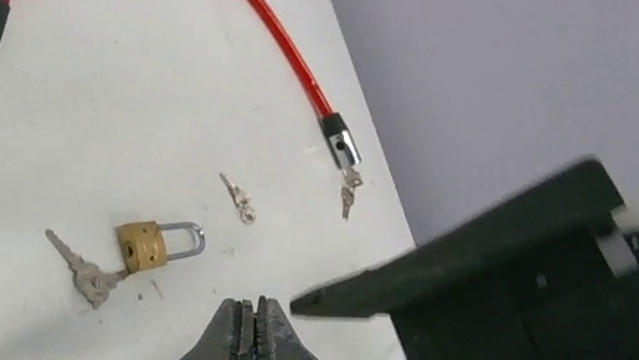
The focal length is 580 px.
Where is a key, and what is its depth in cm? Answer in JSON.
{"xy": [96, 282], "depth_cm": 33.0}
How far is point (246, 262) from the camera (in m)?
0.456
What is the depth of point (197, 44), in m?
0.480
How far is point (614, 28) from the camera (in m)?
0.645
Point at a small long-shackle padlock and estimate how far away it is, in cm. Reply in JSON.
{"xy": [141, 238], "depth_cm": 35.5}
